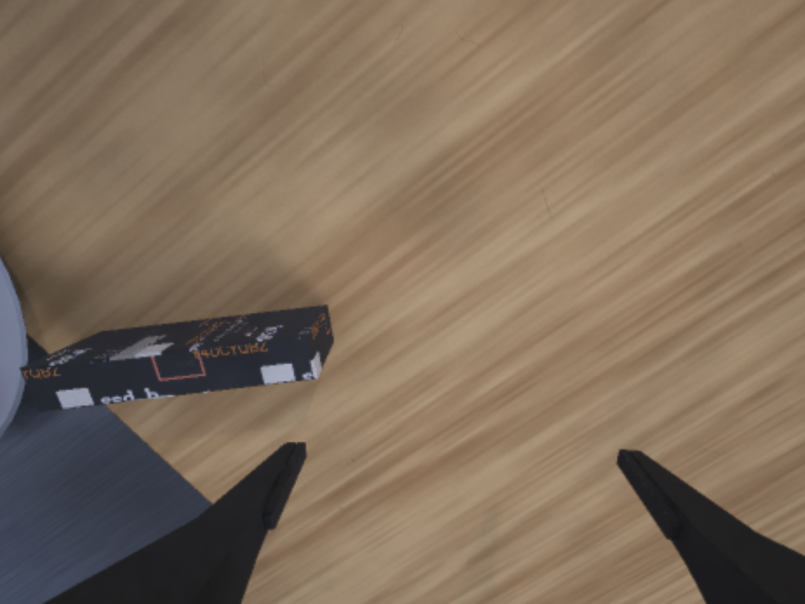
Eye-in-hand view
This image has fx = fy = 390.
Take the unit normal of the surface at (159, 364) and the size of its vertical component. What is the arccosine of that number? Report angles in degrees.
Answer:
about 1°
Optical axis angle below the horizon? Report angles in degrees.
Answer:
about 75°
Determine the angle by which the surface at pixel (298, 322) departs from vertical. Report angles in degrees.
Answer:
about 0°
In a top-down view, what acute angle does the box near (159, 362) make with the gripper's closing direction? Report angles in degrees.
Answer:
about 7°
